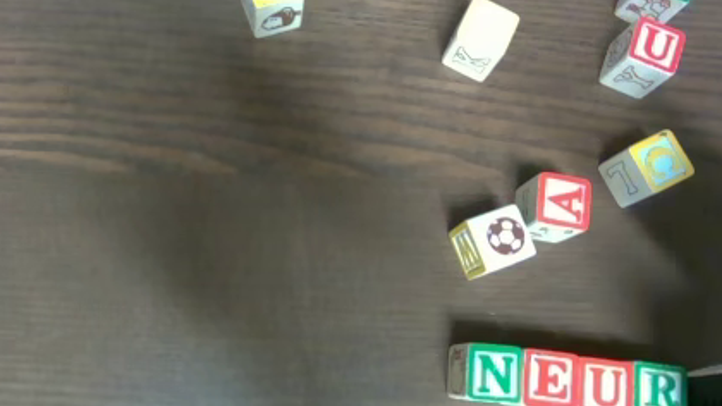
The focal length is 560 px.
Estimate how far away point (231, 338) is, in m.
0.311
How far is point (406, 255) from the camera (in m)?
0.326
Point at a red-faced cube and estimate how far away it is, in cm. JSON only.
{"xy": [556, 195], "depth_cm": 30.6}
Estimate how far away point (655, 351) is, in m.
0.326
